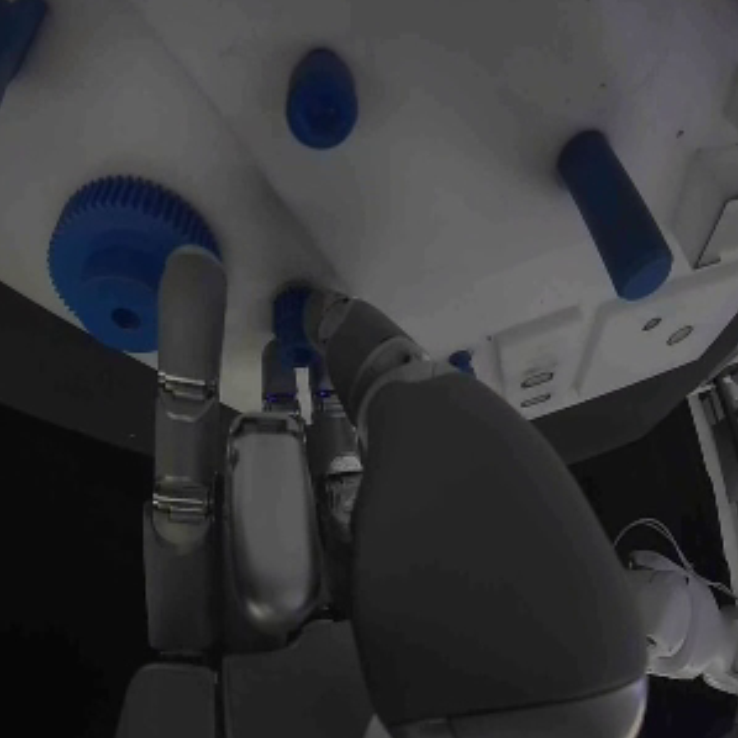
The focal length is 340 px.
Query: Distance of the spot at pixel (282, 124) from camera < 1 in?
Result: nope
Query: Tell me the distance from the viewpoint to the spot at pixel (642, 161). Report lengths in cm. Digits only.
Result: 7.9
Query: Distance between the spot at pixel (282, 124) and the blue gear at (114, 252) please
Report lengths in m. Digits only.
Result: 0.057
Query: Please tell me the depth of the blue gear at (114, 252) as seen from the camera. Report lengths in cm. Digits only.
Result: 7.9
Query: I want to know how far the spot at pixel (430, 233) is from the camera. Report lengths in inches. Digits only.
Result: 3.9
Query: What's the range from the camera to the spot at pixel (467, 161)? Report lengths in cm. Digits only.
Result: 8.1
